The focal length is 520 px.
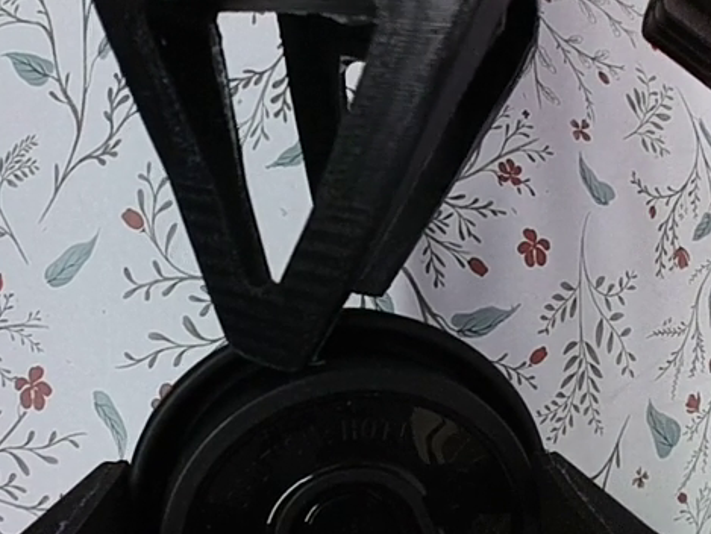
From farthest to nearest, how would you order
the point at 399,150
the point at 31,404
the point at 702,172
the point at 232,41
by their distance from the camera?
the point at 702,172
the point at 232,41
the point at 31,404
the point at 399,150

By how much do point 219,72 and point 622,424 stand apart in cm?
23.6

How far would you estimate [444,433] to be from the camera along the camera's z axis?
8.7 centimetres

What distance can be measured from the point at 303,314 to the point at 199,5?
0.052m

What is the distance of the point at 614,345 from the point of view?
0.742ft

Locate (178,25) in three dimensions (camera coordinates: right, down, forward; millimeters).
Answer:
(-27, -37, 71)

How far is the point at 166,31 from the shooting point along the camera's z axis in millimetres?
69

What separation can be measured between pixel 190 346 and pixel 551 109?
19.9cm

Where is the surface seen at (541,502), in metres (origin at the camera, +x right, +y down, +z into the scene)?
(0.037, 0.046, 0.090)

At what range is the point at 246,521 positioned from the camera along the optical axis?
7.9 cm

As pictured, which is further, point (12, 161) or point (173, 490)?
point (12, 161)

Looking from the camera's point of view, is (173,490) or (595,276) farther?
(595,276)

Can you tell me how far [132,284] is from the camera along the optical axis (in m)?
0.198

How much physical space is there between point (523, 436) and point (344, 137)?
0.238 feet

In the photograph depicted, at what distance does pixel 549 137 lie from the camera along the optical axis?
0.764 ft

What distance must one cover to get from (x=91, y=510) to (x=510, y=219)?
0.653ft

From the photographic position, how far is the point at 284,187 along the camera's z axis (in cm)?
21.1

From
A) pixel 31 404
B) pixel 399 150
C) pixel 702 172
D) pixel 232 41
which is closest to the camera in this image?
pixel 399 150

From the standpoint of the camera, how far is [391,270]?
0.128m

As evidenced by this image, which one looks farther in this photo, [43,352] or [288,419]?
[43,352]

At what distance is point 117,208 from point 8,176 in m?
0.058

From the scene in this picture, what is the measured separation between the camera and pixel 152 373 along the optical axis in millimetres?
195

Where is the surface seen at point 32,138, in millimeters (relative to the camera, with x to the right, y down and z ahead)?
(-146, -56, 196)
